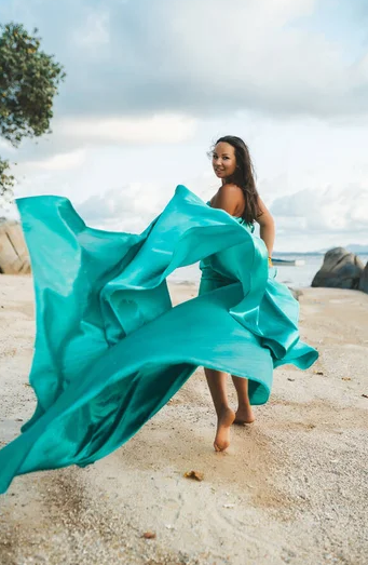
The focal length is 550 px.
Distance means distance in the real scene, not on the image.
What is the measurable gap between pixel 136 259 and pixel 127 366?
0.65 m

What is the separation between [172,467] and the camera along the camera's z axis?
3.32 meters

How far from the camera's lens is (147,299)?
3140mm

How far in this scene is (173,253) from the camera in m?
3.04

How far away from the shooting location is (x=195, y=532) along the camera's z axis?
263cm

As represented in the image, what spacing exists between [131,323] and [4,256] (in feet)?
39.2

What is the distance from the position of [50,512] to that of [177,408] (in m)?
1.84

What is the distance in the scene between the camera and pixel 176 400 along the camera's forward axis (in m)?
4.72

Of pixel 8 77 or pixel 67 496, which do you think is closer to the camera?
pixel 67 496

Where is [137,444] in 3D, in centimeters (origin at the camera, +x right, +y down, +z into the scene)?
(-30, 106, 365)

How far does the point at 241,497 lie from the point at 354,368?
359cm

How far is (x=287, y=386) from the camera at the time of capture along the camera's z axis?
5.37 m

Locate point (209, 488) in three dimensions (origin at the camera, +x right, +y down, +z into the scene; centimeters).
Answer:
(14, 113, 306)

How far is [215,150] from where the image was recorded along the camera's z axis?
380 centimetres

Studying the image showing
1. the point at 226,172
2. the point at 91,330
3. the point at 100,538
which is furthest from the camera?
the point at 226,172

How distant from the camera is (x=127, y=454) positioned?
11.5ft

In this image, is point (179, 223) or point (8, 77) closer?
point (179, 223)

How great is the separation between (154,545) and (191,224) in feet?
5.34

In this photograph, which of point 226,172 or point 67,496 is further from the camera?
point 226,172

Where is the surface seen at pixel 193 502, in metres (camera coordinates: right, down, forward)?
(0.05, 1.15, 2.91)

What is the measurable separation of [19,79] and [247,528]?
13000mm

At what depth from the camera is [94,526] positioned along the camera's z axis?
2639 millimetres

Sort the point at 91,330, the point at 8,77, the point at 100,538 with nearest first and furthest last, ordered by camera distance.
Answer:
the point at 100,538, the point at 91,330, the point at 8,77
